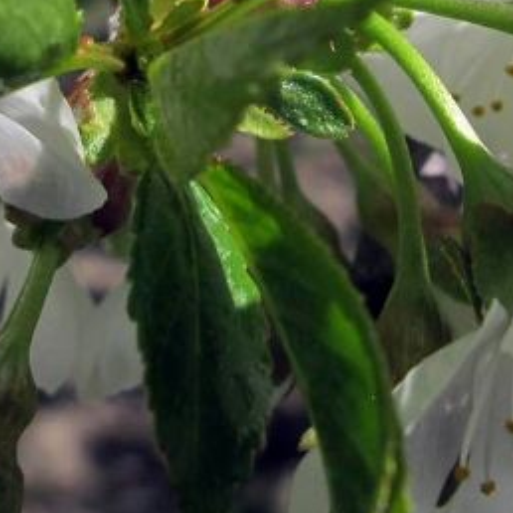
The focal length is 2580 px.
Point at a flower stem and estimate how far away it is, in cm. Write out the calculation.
Pixel: (394, 168)
Opposite edges: (360, 60), (428, 295)
Size in the image = sqrt((428 - 360)^2 + (295 - 60)^2) = 245 px
True size: about 1.3 cm
Distance = focal length * true size / size in the image = 2580 * 1.3 / 245 = 13.7 cm
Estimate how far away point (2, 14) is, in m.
0.116
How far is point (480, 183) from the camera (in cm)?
14.1
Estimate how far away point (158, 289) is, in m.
0.127
